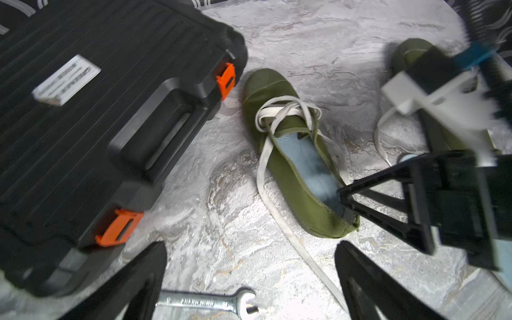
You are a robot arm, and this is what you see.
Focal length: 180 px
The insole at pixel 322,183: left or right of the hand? right
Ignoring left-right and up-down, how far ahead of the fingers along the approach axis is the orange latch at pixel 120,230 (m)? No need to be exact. 0.08 m
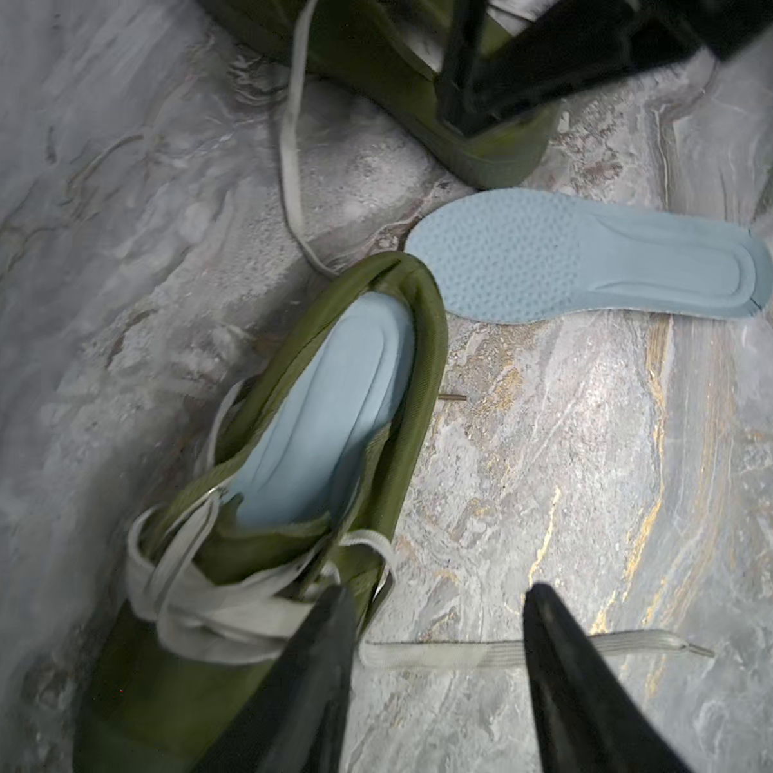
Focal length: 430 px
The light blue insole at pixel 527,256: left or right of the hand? right
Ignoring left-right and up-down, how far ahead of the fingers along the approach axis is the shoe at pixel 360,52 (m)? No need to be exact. 0.22 m
